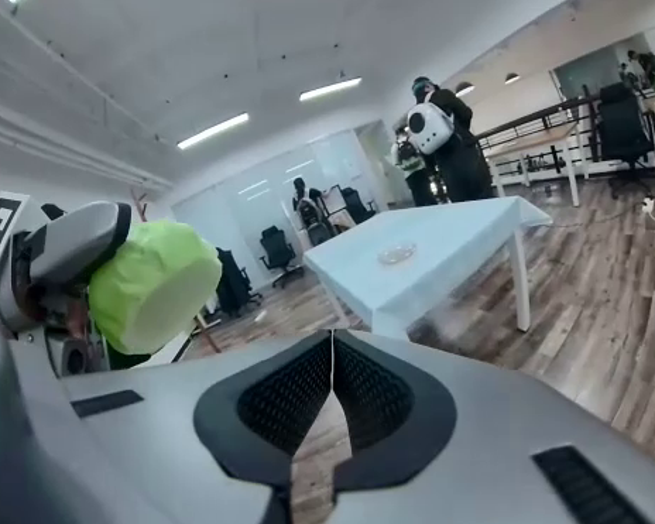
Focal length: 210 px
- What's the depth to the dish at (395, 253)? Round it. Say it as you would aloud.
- eighty centimetres
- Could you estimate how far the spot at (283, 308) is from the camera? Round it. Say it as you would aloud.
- two hundred ninety-three centimetres
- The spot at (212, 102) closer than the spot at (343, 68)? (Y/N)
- Y
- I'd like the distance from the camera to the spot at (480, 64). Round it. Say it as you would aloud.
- two hundred twelve centimetres
